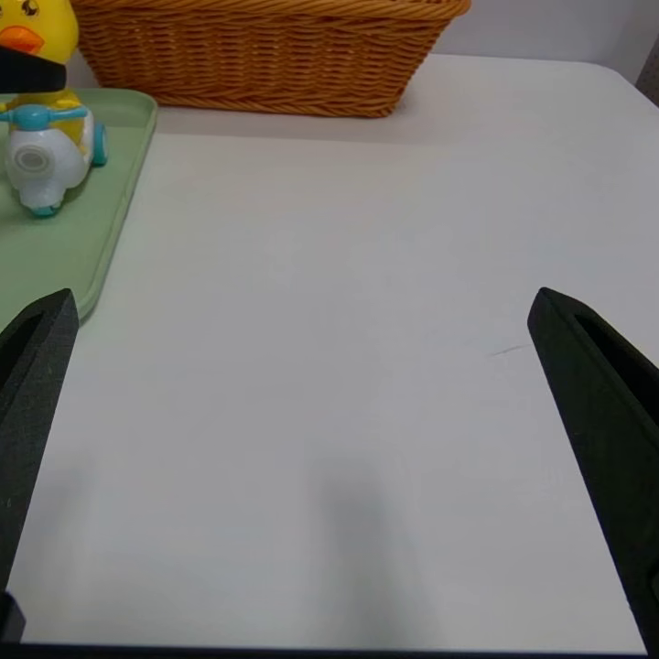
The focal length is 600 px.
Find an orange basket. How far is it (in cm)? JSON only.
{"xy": [264, 56], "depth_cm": 41.0}
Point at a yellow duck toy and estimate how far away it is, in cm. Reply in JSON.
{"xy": [19, 30], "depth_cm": 28.0}
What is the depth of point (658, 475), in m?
0.079
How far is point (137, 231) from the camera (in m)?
0.331
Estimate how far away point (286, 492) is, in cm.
21.2
